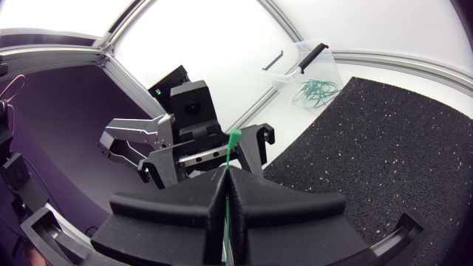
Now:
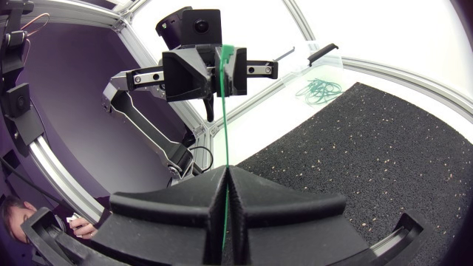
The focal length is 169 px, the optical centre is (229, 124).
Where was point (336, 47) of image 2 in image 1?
[326, 47]
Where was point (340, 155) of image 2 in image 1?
[347, 162]
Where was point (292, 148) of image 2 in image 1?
[297, 161]
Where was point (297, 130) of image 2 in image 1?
[300, 140]
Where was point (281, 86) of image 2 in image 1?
[275, 94]
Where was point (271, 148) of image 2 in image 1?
[276, 164]
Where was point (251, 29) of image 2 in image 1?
[235, 40]
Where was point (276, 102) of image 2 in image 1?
[273, 111]
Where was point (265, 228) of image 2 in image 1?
on the gripper
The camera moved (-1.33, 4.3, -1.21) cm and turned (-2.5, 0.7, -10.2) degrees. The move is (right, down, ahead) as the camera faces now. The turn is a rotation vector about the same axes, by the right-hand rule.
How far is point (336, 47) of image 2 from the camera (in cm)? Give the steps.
Match in image 1: (326, 47)
Lens distortion: too large to triangulate
Depth by eye ≈ 36.4 cm
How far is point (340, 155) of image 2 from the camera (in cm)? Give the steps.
Match in image 1: (347, 162)
Lens distortion: too large to triangulate
Depth by eye ≈ 30.3 cm
